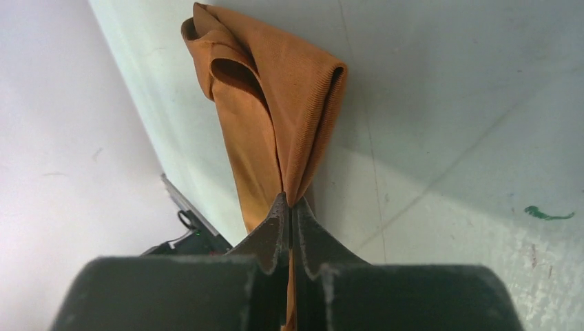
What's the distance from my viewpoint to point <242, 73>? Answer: 18.0 centimetres
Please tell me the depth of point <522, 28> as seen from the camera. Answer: 7.9 centimetres
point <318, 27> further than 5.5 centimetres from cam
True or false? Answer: True
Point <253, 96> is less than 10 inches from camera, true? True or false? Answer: True
